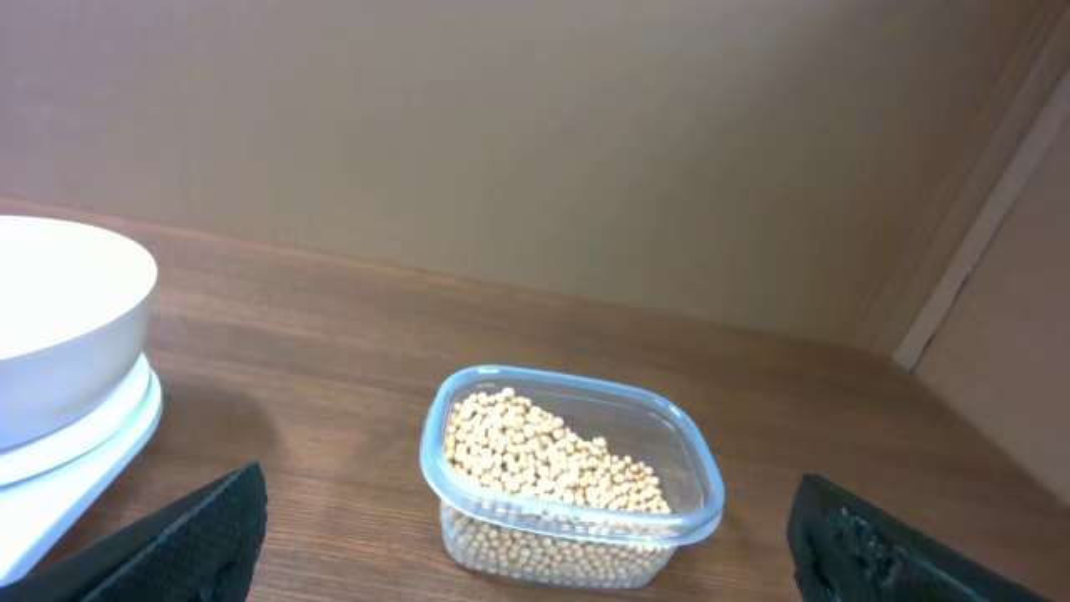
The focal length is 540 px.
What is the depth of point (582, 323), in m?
0.588
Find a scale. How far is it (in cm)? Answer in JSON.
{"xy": [57, 469], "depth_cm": 26.5}
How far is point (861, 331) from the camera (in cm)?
67.7
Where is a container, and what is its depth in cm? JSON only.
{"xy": [522, 537], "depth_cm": 26.2}
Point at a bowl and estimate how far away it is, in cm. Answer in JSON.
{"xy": [76, 268], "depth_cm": 33.1}
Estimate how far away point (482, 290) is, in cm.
61.4
